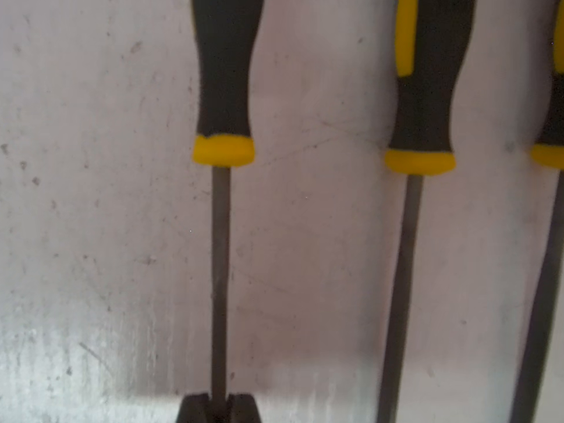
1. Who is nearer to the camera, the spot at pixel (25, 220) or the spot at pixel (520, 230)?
Comparing the spot at pixel (25, 220) and the spot at pixel (520, 230), the smaller distance from the camera belongs to the spot at pixel (25, 220).
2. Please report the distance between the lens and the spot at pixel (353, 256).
The spot at pixel (353, 256) appears at a camera distance of 11.9 centimetres.
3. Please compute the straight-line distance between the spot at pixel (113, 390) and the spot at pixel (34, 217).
Taking depth into account, the spot at pixel (113, 390) and the spot at pixel (34, 217) are 5.3 centimetres apart.
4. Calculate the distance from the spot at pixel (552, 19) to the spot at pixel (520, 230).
Measured in 3D, the distance from the spot at pixel (552, 19) to the spot at pixel (520, 230) is 5.6 centimetres.
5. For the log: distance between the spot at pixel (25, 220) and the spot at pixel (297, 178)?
The spot at pixel (25, 220) and the spot at pixel (297, 178) sit about 7.6 centimetres from each other.
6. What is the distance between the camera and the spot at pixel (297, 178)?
The z-distance from the camera to the spot at pixel (297, 178) is 11.2 centimetres.
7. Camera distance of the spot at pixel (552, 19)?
From where the picture was taken, the spot at pixel (552, 19) is about 11.9 centimetres away.
